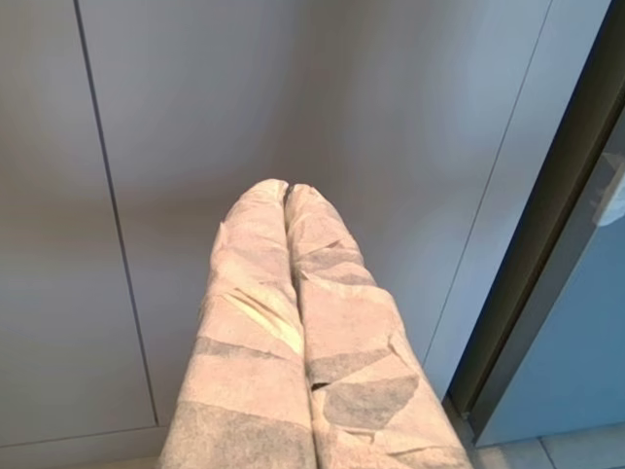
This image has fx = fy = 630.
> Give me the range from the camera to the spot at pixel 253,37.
Maybe 56.6 cm.
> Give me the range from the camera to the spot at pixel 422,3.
Maybe 59.3 cm.
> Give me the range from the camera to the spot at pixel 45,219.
Maybe 63.8 cm.
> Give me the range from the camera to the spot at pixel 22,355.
Maybe 78.2 cm.
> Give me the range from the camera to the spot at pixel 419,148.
Maybe 71.8 cm.
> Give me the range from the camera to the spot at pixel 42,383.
Maybe 83.4 cm.
